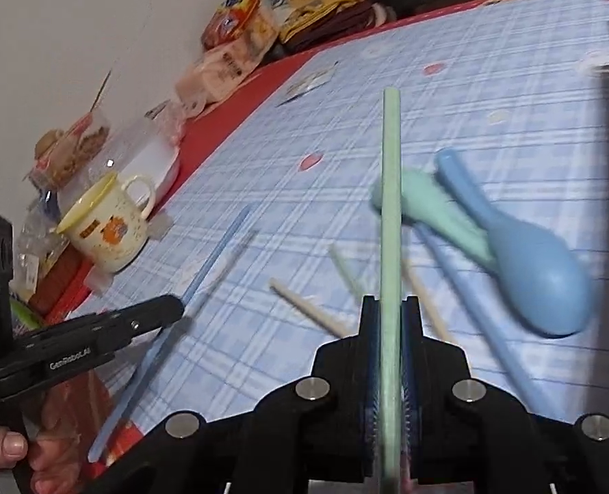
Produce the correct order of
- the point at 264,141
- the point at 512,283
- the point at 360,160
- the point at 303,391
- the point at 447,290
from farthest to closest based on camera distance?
the point at 264,141 > the point at 360,160 > the point at 447,290 > the point at 512,283 > the point at 303,391

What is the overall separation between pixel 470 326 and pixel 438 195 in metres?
0.09

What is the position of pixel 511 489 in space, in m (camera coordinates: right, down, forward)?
(0.029, 0.038, 0.050)

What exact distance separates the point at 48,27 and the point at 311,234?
77.5cm

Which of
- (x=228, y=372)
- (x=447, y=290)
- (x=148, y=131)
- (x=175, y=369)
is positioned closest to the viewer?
(x=447, y=290)

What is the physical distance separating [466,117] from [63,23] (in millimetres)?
824

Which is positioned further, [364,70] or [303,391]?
[364,70]

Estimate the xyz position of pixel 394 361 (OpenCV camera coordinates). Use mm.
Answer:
(21, 29, 101)

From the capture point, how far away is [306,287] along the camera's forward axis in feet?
0.86

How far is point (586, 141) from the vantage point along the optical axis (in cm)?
20.4

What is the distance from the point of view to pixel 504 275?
16.8 cm

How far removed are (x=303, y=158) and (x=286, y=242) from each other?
0.393ft

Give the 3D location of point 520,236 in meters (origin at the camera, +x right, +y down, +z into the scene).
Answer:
(0.094, -0.003, 0.168)

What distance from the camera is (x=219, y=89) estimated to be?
0.82 meters

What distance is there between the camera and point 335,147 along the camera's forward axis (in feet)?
1.24

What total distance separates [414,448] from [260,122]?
21.21 inches

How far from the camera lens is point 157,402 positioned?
0.27 metres

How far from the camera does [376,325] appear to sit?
0.11 metres

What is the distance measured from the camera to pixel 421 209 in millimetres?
233

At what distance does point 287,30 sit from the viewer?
86.5 cm

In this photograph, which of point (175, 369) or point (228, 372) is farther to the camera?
point (175, 369)

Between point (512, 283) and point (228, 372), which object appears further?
point (228, 372)

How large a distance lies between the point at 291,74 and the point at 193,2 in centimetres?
43.6
